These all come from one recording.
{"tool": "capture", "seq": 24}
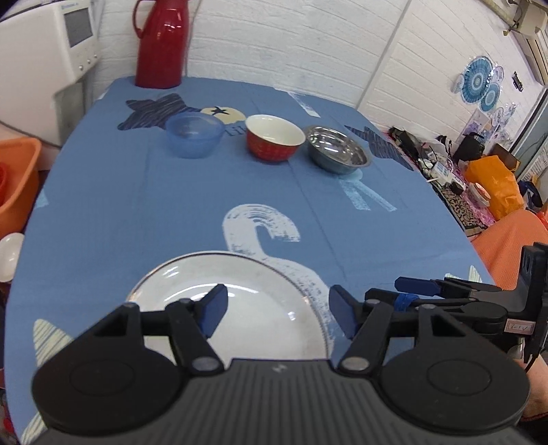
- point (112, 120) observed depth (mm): 396
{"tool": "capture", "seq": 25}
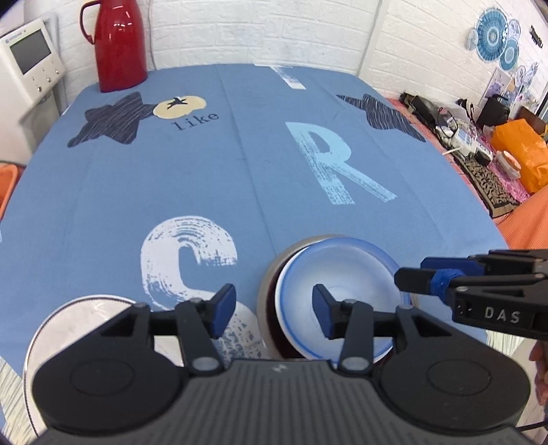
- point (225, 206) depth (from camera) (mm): 295
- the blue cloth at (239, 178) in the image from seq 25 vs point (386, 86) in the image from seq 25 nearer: blue cloth at (239, 178) in the image from seq 25
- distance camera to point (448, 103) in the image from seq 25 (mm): 850
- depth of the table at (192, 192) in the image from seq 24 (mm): 339
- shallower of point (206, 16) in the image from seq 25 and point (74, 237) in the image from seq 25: point (74, 237) in the image from seq 25
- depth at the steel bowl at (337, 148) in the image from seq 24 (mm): 520
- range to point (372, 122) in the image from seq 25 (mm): 506
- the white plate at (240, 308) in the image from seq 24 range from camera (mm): 233
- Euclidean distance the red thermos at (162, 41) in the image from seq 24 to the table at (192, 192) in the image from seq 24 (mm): 466
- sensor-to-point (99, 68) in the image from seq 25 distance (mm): 411
